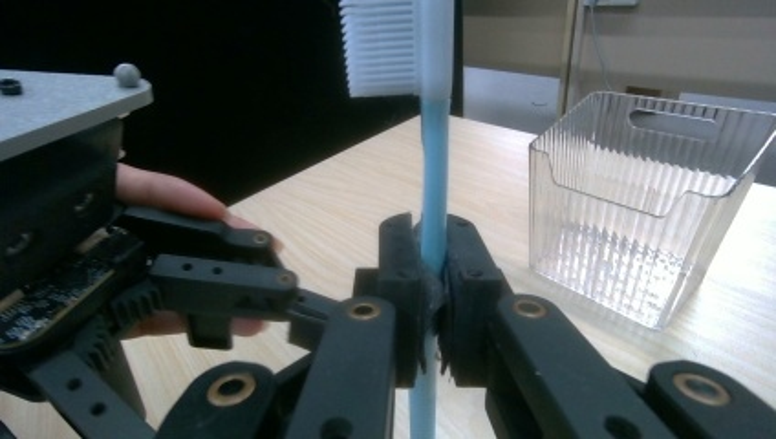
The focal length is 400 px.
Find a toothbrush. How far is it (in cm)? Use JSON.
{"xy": [398, 32], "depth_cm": 7.4}
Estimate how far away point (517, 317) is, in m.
0.068
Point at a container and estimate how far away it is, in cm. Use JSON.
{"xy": [645, 161], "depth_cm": 28.9}
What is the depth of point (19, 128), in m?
0.087
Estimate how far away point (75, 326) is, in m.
0.115
